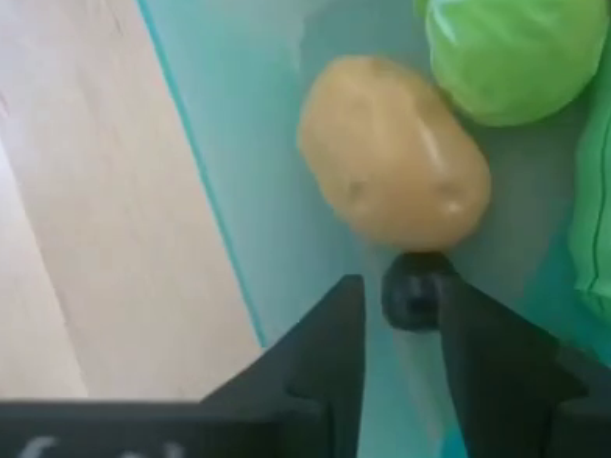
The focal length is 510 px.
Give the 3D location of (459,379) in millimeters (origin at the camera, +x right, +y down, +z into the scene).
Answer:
(28, 28, 91)

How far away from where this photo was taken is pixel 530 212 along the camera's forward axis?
14.5 centimetres

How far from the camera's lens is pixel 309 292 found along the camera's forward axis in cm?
17.5

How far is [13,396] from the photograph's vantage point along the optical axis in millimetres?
230

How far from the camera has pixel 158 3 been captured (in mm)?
191

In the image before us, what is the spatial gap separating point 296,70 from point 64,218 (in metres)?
0.115

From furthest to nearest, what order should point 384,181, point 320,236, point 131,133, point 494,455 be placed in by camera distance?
point 131,133 > point 320,236 > point 384,181 > point 494,455

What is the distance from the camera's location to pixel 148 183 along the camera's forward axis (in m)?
0.197

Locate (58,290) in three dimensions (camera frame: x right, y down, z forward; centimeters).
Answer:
(-10.2, 2.5, 21.7)

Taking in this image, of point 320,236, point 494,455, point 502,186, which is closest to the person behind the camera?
point 494,455

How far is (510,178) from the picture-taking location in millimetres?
147

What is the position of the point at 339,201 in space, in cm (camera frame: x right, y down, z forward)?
(0.9, -0.7, 13.3)

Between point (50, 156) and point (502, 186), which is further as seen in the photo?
point (50, 156)

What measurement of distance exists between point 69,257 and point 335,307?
16.2cm

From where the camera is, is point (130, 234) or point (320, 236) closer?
point (320, 236)

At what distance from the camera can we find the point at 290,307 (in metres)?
0.178

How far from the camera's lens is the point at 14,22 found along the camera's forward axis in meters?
0.217

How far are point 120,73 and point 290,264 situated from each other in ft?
0.327

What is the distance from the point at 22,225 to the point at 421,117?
0.180 metres

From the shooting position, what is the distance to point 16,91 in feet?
0.718

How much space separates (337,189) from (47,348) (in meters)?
0.159

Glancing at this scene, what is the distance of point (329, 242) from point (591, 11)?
0.101 metres

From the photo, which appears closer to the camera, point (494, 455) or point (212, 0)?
point (494, 455)
